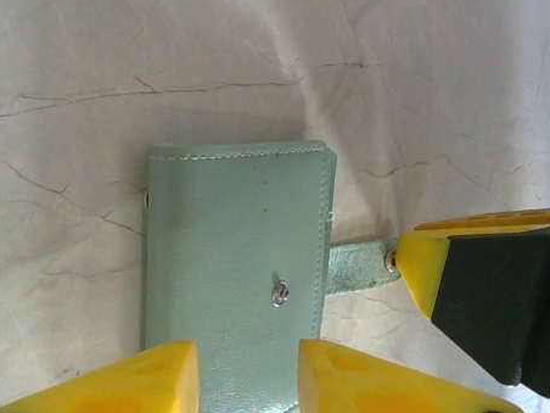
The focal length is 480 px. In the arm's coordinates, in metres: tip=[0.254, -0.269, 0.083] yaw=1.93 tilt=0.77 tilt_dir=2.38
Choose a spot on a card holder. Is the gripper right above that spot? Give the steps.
Card holder: at (239, 244)
Where the gripper would land: (105, 281)
Offset right in the picture ≈ 0.035 m
Offset up in the picture ≈ 0.008 m
Picture right, in the arm's axes = (cos(yaw), sin(yaw)) = (cos(1.93), sin(1.93)) = (-0.352, 0.936)
Picture up, in the arm's axes = (-sin(yaw), cos(yaw)) = (-0.936, -0.352)
Move = offset right × picture right + offset up × picture up = 0.035 × (-0.352, 0.936) + 0.008 × (-0.936, -0.352) = (-0.020, 0.030) m
Goal = tip + move = (0.254, -0.269) + (-0.020, 0.030) = (0.234, -0.239) m
Distance to move = √((-0.020)² + 0.030²) = 0.036 m
Lined up (within 0.02 m)? 0.036 ≥ 0.02, so no
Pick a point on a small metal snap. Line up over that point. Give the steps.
Small metal snap: at (279, 290)
Where the gripper would land: (105, 281)
Offset right in the picture ≈ 0.052 m
Offset up in the picture ≈ -0.011 m
Picture right, in the arm's axes = (cos(yaw), sin(yaw)) = (cos(1.93), sin(1.93)) = (-0.352, 0.936)
Picture up, in the arm's axes = (-sin(yaw), cos(yaw)) = (-0.936, -0.352)
Move = offset right × picture right + offset up × picture up = 0.052 × (-0.352, 0.936) + (-0.011) × (-0.936, -0.352) = (-0.008, 0.053) m
Goal = tip + move = (0.254, -0.269) + (-0.008, 0.053) = (0.246, -0.216) m
Distance to move = √((-0.008)² + 0.053²) = 0.054 m
Already lined up (within 0.02 m)? 0.054 ≥ 0.02, so no
